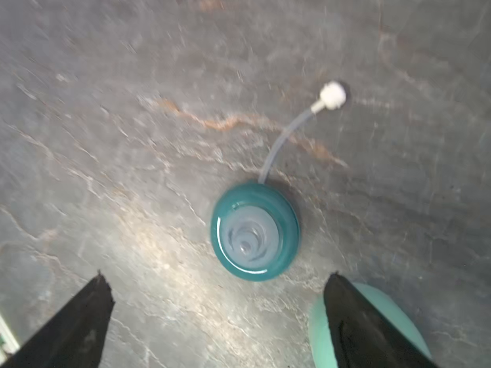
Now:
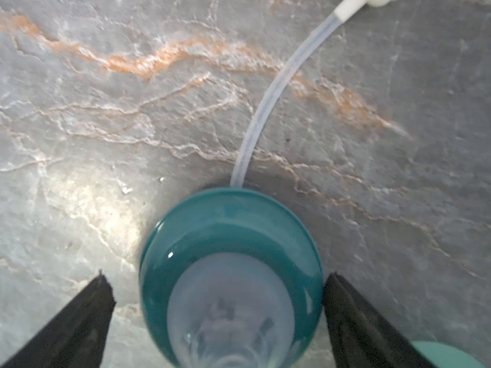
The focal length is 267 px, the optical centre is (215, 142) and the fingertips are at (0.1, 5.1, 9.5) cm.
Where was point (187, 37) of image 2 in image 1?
[241, 114]
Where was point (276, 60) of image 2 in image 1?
[282, 126]
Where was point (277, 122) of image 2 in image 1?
[282, 156]
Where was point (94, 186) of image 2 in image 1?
[190, 180]
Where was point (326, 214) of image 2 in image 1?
[305, 204]
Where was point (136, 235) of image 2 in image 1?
[207, 205]
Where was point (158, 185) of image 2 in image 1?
[221, 182]
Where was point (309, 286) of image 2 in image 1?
[291, 234]
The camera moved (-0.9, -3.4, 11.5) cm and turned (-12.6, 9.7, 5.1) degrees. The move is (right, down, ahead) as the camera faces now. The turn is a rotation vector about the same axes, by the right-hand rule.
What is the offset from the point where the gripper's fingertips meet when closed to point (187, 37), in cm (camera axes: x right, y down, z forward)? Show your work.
Same point in image 1: (241, 114)
Lens distortion: small, but non-square pixels can throw off triangulation
Depth ≈ 10.7 cm
Right of the camera ≈ -1.1 cm
Down from the camera ≈ -3.9 cm
From the fingertips = (right, down, depth) - fingertips = (-1.1, -3.9, 10.7) - (0.1, 5.1, 9.5) = (-1.2, -9.0, 1.2) cm
Between the fingers? no
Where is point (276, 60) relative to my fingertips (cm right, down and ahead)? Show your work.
Same point in image 1: (282, 126)
Lens distortion: small
Corrected for the turn = (282, 126) rotated by (12.6, -9.7, -5.1) degrees = (233, 62)
Disparity in x = 233 - 276 = -43 px
Pixels from centre = 233 - 215 = 18 px
Depth = (focal length × move right - pixels from centre × move ahead) / disparity = (267 × (-0.9) - 18 × 11.5) / (-43) = (-240.3 - 207) / (-43) = -447.3 / (-43) = 10.4 cm
Right of the camera ≈ 2.4 cm
Down from the camera ≈ -3.0 cm
From the fingertips = (right, down, depth) - fingertips = (2.4, -3.0, 10.4) - (0.1, 5.1, 9.5) = (2.3, -8.1, 0.9) cm
Between the fingers? no
